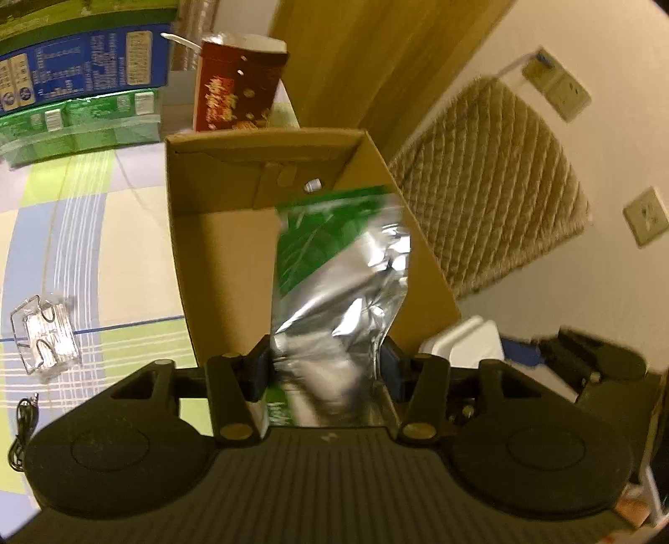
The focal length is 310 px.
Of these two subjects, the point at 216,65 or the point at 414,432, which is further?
the point at 216,65

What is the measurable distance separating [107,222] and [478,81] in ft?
2.48

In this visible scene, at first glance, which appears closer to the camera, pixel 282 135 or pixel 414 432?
pixel 414 432

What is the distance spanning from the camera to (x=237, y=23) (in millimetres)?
894

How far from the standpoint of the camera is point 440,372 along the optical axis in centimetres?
8.6

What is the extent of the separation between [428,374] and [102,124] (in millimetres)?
436

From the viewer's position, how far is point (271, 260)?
1.185 ft

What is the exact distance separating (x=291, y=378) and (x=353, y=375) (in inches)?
0.96

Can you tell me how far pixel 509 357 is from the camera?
0.20 meters

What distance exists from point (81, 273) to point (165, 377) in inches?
11.66

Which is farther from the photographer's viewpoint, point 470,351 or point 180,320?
point 180,320

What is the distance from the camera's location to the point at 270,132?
0.885 feet

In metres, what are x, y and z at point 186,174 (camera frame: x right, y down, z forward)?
(-0.140, -0.092, 0.276)

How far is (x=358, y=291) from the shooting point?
12.5 cm

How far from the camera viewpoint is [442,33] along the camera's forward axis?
1.726ft

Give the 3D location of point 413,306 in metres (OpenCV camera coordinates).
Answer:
(0.086, 0.040, 0.311)

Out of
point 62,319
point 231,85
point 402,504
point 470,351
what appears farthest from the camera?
point 231,85

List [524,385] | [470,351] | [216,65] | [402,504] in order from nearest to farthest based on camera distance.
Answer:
[402,504] → [524,385] → [470,351] → [216,65]

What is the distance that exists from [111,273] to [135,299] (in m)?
0.04

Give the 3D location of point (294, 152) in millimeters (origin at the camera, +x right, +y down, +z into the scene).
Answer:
(-35, -119, 307)

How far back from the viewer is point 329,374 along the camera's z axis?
0.12m

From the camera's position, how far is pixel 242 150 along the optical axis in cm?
27.6

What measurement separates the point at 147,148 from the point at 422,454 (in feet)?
1.50
